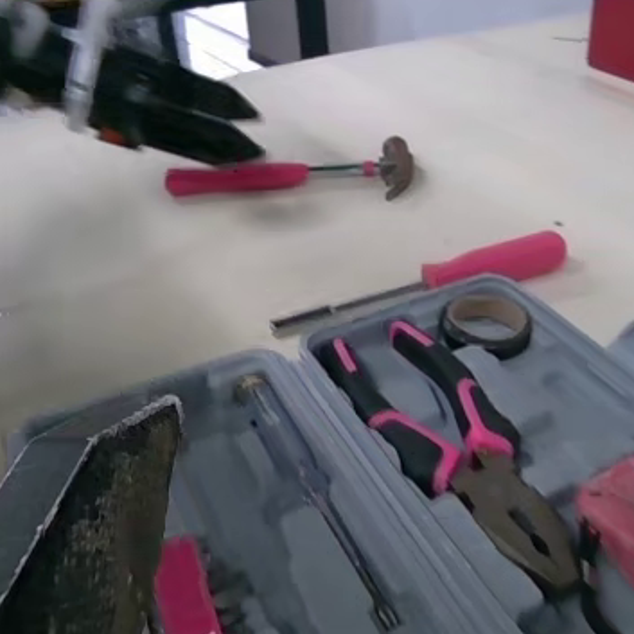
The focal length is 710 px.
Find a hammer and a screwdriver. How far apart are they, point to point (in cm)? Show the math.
Hammer: pixel (394, 167), depth: about 50.4 cm
Screwdriver: pixel (525, 257), depth: about 39.0 cm
Difference across the image: about 10.6 cm
Depth difference = 50.4 - 39.0 = 11.4 cm
Total distance = sqrt(difference across the image^2 + depth difference^2) = sqrt(10.6^2 + 11.4^2) = 15.6 cm
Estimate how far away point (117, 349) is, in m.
0.365
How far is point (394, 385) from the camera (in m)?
0.309
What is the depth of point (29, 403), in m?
0.334
